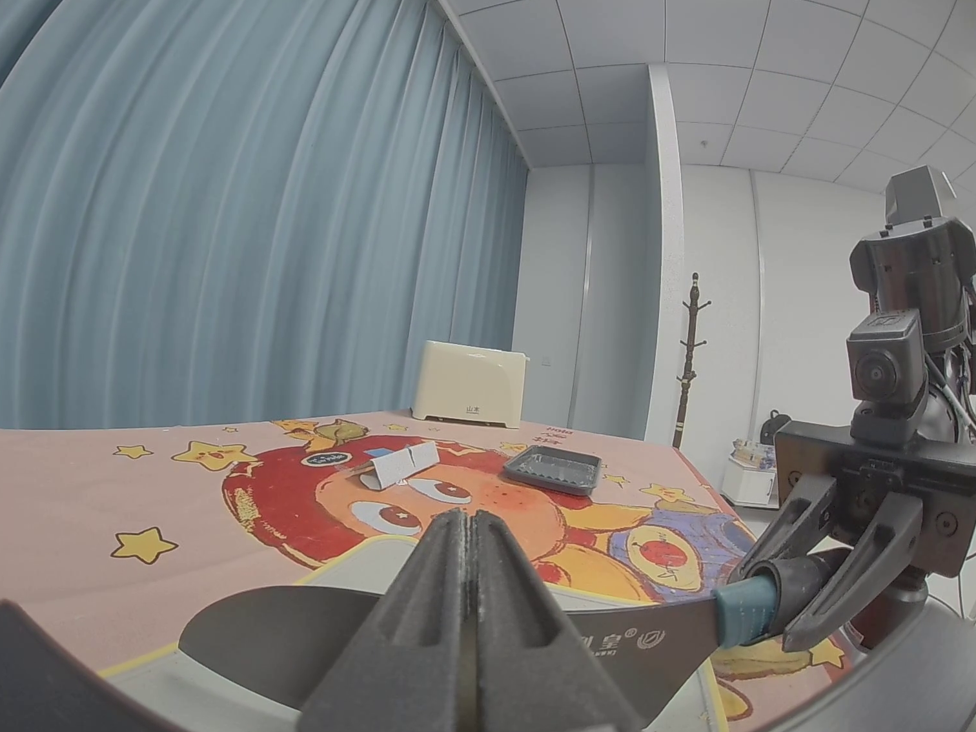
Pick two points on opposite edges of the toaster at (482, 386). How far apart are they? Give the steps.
Physical size ~ 21.9 cm
Edge pixels: (418, 379), (523, 391)
Size in the image = sqrt((523 - 418)**2 + (391 - 379)**2) = 106 px
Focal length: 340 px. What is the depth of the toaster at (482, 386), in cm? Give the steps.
Distance = focal length * physical size / size in the image = 340 * 21.9 / 106 = 70.2 cm
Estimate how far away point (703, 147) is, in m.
2.157
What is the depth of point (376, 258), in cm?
130.2
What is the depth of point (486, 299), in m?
2.372
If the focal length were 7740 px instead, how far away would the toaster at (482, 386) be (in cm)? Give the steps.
Distance = focal length * physical size / size in the image = 7740 * 21.9 / 106 = 1599.1 cm
